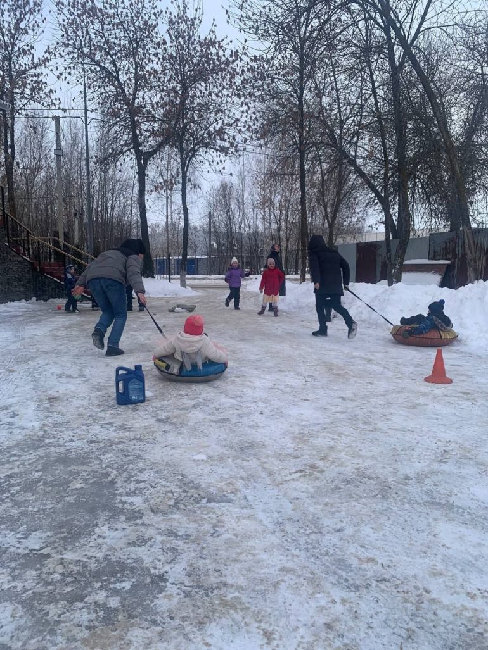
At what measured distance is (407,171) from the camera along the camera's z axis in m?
15.5

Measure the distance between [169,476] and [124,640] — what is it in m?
1.46

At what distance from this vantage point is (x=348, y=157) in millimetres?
17953

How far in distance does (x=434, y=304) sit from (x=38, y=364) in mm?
6204

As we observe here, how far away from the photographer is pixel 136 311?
14516 millimetres

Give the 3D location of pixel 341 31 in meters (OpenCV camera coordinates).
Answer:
(2.35, -7.09, 12.09)

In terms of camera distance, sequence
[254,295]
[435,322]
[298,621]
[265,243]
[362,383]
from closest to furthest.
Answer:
1. [298,621]
2. [362,383]
3. [435,322]
4. [254,295]
5. [265,243]

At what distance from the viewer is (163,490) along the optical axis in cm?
313

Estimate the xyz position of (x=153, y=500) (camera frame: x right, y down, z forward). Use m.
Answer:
(-0.55, 1.06, 3.01)

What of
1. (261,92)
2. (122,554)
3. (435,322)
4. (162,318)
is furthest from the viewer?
(261,92)

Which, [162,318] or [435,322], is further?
[162,318]

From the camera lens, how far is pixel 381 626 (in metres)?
1.99

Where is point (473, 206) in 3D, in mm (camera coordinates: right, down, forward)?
(7834, -4074, 17109)

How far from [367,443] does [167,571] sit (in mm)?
2103

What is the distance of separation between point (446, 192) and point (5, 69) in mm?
20094

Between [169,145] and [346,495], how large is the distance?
900 inches

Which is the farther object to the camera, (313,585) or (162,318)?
(162,318)

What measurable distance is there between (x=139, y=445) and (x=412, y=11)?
1311 centimetres

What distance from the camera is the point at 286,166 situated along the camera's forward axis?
67.3ft

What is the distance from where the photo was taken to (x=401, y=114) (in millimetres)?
14250

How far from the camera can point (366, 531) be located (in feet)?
8.74

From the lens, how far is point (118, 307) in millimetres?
7262

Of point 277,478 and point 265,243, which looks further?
point 265,243
